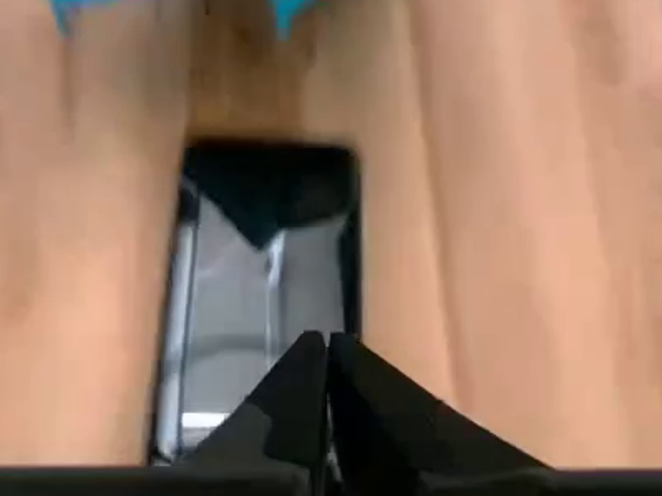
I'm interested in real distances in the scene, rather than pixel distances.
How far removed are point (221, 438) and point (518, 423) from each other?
169 millimetres

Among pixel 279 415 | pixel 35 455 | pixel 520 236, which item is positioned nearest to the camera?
pixel 279 415

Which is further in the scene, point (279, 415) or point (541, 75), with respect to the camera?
point (541, 75)

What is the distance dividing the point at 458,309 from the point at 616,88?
143 millimetres

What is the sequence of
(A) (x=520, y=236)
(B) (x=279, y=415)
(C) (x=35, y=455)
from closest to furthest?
(B) (x=279, y=415) → (C) (x=35, y=455) → (A) (x=520, y=236)

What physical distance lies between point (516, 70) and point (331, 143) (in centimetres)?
10.1

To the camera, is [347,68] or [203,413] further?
[347,68]

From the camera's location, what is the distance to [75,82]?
9.24 inches

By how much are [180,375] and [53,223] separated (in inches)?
3.24

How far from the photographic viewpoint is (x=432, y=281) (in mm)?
221

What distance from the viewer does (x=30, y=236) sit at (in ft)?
0.672

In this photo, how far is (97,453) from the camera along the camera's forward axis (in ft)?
0.587

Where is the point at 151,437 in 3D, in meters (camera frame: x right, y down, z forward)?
(-0.064, 0.067, 0.183)

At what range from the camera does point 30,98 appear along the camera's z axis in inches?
9.00

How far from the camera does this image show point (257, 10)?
26.3 centimetres

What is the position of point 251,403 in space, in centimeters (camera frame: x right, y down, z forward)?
(-1.1, 2.1, 7.2)

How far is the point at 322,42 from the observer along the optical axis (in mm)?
261

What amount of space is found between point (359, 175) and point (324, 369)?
15.6cm

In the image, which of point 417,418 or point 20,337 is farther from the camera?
point 20,337

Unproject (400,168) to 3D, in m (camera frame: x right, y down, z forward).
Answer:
(0.030, -0.034, 0.239)

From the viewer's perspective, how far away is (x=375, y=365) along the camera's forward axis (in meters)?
0.088

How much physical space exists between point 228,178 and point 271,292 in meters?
0.054

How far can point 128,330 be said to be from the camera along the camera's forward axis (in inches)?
7.74
